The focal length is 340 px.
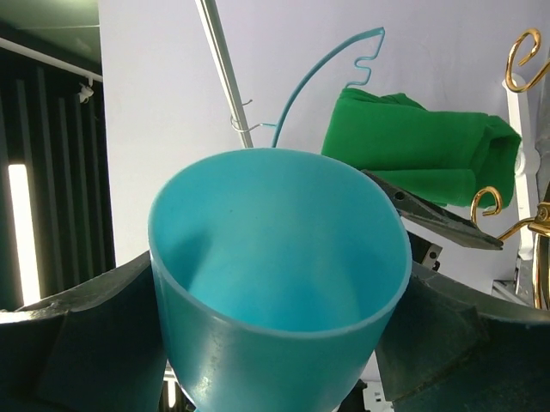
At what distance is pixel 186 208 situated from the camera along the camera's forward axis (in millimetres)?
121

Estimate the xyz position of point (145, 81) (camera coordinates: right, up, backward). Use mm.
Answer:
(-294, 286, -760)

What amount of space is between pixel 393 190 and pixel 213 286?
183 millimetres

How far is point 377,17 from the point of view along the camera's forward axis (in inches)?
26.78

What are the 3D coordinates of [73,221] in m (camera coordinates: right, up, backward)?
(-1.345, -0.099, -2.223)

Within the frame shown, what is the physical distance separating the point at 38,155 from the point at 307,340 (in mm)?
2336

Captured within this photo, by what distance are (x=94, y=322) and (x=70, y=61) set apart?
2400 mm

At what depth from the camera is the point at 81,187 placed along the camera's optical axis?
2.29 metres

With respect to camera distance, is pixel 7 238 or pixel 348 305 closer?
pixel 348 305

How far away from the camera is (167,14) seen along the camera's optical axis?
0.73 meters

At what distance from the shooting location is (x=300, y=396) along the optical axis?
0.291 ft

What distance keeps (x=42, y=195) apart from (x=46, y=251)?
34.6cm

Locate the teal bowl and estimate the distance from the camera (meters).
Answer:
[275, 283], 0.148 meters

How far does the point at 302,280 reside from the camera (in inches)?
5.74

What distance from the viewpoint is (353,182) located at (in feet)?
0.41

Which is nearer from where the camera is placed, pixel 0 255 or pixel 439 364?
pixel 439 364

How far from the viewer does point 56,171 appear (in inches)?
81.52
